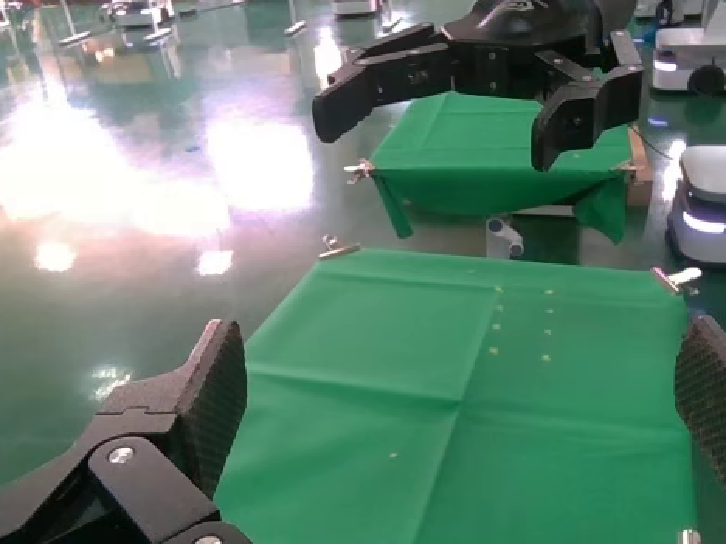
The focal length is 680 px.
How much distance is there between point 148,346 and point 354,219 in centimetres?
109.3

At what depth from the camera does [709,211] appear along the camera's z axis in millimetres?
2272

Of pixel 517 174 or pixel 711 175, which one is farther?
pixel 711 175

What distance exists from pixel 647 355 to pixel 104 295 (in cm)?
219.0

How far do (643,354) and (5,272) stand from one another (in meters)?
2.62

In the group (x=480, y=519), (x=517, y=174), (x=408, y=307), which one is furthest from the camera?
(x=517, y=174)

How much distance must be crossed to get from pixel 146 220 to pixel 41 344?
904mm

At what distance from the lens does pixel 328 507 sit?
27.87 inches

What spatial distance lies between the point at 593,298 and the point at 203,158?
9.889 ft

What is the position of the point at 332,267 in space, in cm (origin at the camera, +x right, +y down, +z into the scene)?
(-4.9, -0.7, 115.4)

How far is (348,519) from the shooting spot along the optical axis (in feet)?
2.26

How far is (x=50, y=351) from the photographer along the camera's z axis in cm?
234.0

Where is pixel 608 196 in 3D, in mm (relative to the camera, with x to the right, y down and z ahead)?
(598, -185, 1605)

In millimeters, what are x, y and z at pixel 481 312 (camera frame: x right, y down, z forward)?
(179, 61, 1003)

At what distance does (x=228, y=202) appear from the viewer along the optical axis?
127.94 inches

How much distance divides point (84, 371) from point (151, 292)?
1.531 ft

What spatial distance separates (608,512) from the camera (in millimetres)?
669

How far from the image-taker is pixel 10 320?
2507 millimetres

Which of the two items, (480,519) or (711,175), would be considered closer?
(480,519)

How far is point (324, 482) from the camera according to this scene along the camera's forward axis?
738 mm

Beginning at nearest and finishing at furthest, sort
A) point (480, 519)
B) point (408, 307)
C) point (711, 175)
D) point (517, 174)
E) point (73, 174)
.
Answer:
point (480, 519) < point (408, 307) < point (517, 174) < point (711, 175) < point (73, 174)

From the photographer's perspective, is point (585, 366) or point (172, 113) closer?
point (585, 366)

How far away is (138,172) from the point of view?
11.745 ft
